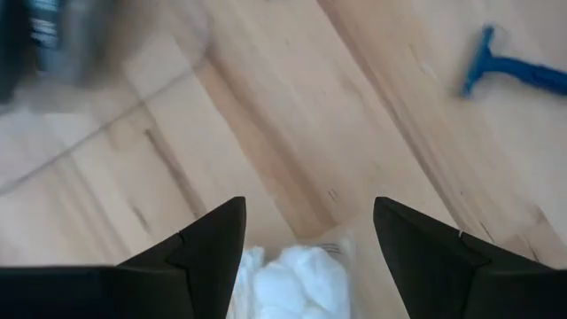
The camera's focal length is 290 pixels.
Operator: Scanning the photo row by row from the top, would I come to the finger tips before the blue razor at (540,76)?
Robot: No.
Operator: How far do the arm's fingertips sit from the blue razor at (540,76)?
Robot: That's about 151 millimetres.
